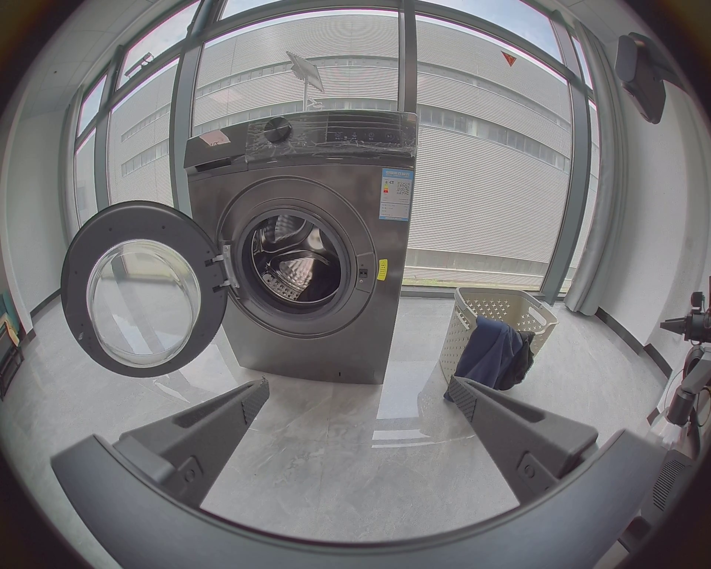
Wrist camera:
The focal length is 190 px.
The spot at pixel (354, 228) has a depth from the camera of 42.9 cm.
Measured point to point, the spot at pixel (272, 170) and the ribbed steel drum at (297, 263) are 42.4 cm apart.
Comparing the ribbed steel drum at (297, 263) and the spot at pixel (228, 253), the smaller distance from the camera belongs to the spot at pixel (228, 253).
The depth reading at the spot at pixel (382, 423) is 54.7 cm.
